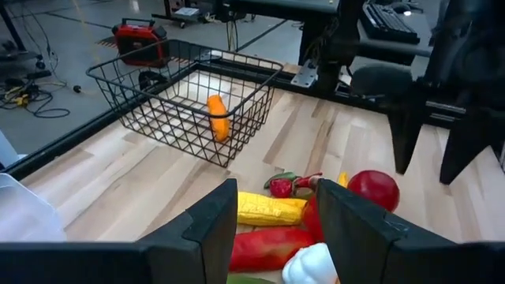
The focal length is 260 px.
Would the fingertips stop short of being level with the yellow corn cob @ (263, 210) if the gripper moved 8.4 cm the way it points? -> Yes.
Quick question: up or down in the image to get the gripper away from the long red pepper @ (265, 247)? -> Up.
